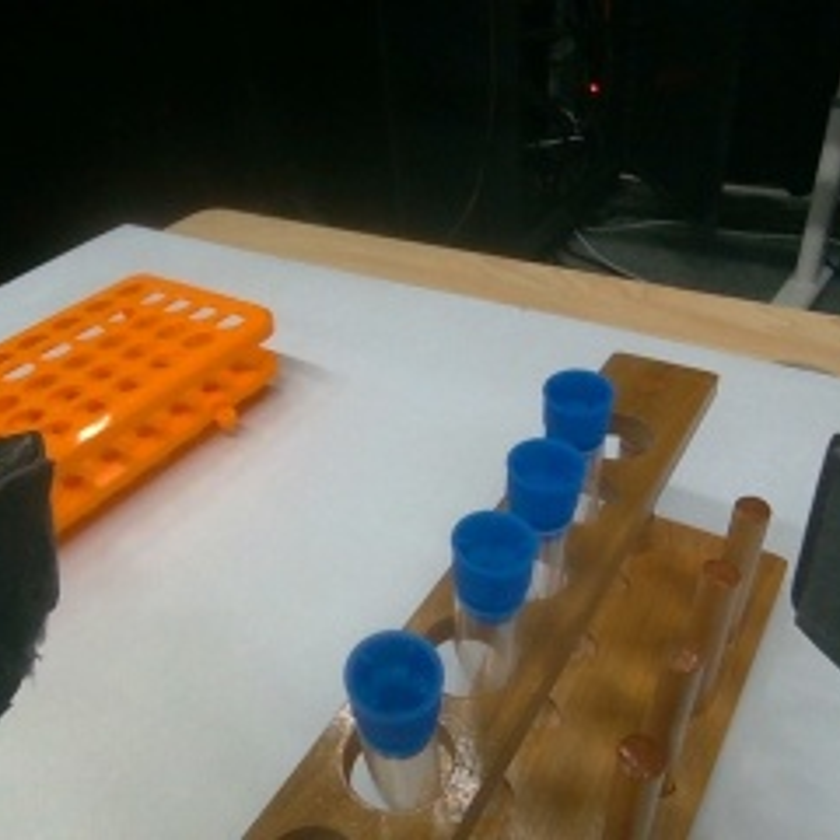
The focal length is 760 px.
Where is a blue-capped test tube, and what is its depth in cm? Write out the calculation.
Pixel: (491, 540)
Edge pixels: (456, 602), (523, 602)
Size in pixels = 523 - 456 = 67 px
Physical size ~ 1.3 cm
Depth = focal length * physical size / size in pixels = 760 * 1.3 / 67 = 14.7 cm
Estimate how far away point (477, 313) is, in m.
0.47
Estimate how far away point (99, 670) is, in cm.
29.1
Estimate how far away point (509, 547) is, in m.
0.15
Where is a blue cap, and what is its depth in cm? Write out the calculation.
Pixel: (393, 670)
Edge pixels: (393, 631), (393, 757)
Size in pixels = 757 - 631 = 126 px
Physical size ~ 2.0 cm
Depth = focal length * physical size / size in pixels = 760 * 2.0 / 126 = 12.1 cm
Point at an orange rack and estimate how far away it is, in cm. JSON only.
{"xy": [138, 369], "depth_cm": 37.7}
